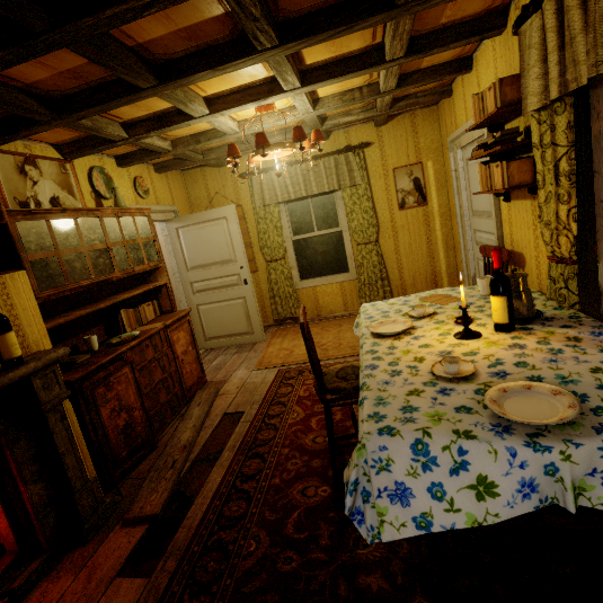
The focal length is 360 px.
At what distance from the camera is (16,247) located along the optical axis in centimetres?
202

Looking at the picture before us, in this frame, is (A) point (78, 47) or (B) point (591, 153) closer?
(A) point (78, 47)

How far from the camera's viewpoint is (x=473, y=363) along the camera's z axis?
70.7 inches

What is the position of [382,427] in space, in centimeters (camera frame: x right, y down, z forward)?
(32, 49, 144)

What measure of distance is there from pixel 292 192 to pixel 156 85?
3324 mm

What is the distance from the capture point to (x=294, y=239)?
600 cm

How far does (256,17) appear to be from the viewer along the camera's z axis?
1.88 meters

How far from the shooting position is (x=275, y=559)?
1964 mm

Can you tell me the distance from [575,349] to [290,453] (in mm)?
1978

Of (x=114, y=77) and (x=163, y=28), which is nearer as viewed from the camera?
(x=163, y=28)

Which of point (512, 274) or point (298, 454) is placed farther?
point (298, 454)

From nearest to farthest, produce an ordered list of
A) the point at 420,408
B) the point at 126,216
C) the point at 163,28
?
the point at 420,408 → the point at 163,28 → the point at 126,216

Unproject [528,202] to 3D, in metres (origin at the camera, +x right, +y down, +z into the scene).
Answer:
(1.79, -0.79, 2.88)

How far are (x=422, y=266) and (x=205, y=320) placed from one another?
351 centimetres

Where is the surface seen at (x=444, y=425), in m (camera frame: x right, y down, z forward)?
(0.53, 0.46, 1.38)

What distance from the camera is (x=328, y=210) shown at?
583cm

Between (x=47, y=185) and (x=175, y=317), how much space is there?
1.75 meters

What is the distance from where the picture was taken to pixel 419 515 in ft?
4.37

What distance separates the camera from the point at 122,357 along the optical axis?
3.14 metres

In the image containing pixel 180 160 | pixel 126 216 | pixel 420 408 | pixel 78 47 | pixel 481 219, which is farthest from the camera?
pixel 180 160

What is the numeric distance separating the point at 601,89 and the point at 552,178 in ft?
1.58

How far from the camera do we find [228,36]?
7.24ft

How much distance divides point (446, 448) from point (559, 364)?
2.42ft
